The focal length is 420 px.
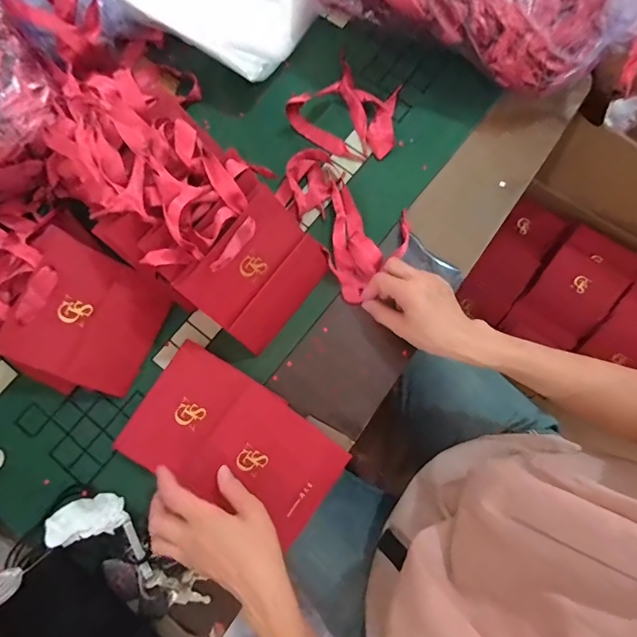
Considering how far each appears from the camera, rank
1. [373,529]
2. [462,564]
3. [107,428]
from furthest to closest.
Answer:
[373,529] → [107,428] → [462,564]

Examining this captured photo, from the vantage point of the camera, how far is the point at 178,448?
0.444 meters

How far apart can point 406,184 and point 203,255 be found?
0.934 feet

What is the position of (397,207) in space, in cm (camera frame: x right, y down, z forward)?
(10.1, -14.2, 53.3)

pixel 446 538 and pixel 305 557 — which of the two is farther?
pixel 305 557

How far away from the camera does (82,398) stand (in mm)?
475

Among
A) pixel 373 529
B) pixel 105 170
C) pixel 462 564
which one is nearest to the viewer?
pixel 462 564

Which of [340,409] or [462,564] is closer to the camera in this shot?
[462,564]

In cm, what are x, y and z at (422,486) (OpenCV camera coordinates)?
(12.1, 19.6, 48.7)

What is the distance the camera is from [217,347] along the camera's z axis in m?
0.480

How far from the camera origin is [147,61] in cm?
56.6

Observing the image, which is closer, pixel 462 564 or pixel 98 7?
pixel 462 564

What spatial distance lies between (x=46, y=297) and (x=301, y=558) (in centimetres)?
42.6

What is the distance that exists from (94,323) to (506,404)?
514mm

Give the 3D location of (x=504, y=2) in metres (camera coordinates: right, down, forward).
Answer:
(0.199, -0.339, 0.450)

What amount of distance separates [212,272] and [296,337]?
5.25 inches

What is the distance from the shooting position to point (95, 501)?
443mm

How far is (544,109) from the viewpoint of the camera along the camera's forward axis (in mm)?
564

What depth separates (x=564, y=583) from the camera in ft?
0.885

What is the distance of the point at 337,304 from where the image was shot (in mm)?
500

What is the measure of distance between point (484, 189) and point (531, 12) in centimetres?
18.5

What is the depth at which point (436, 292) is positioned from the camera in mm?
440

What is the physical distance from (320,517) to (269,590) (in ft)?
0.623
